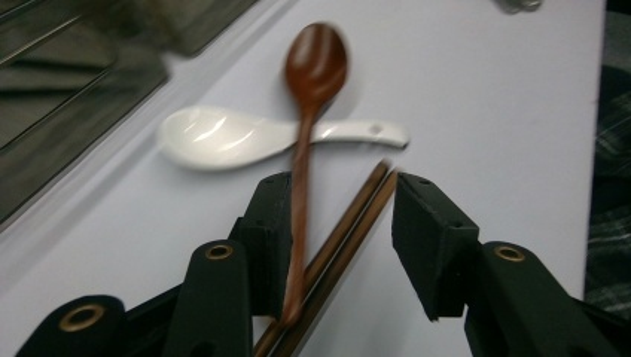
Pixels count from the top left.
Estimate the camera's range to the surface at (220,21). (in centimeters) approximately 24.7 cm
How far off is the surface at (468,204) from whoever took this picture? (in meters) approximately 0.165 m
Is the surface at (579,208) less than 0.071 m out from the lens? no
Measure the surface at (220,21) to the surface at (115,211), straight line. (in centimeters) approximately 16.2 cm
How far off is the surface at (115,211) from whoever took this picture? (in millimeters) approximately 170 mm
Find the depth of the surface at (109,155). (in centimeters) approximately 19.2 cm
